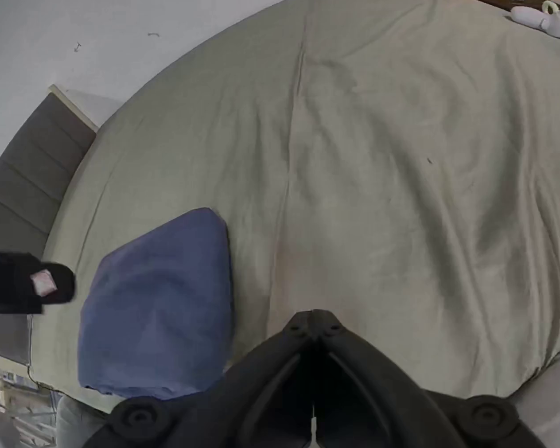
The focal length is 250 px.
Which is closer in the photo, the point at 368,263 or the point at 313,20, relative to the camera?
the point at 368,263

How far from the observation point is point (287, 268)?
19.7 cm

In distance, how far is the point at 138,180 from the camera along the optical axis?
0.413 meters

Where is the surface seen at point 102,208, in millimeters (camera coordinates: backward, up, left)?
(-456, 26, 382)

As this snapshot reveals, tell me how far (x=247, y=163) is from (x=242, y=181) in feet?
0.086

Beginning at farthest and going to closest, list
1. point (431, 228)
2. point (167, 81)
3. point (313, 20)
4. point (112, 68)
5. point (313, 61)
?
point (112, 68) → point (167, 81) → point (313, 20) → point (313, 61) → point (431, 228)

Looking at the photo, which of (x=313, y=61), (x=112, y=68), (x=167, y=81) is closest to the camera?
(x=313, y=61)

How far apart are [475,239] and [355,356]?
5.21 inches

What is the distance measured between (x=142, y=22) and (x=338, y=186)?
1130mm

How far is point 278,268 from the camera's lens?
20.2 centimetres

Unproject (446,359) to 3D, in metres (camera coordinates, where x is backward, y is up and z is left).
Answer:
(-0.117, -0.086, -0.098)

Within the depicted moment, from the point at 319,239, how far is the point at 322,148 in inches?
3.86

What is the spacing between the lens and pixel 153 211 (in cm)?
33.6

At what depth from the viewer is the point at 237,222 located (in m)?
0.245

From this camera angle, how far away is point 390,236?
0.170 meters

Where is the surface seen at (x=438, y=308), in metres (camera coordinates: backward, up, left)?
(-0.133, -0.056, -0.099)

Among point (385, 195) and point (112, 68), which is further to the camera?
point (112, 68)

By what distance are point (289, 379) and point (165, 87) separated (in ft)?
2.808

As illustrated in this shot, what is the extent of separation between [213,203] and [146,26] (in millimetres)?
1032

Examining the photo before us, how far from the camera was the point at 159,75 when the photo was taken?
0.875 meters

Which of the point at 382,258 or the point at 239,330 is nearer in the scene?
the point at 382,258

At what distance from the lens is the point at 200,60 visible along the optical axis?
25.65 inches

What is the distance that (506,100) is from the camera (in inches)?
6.43
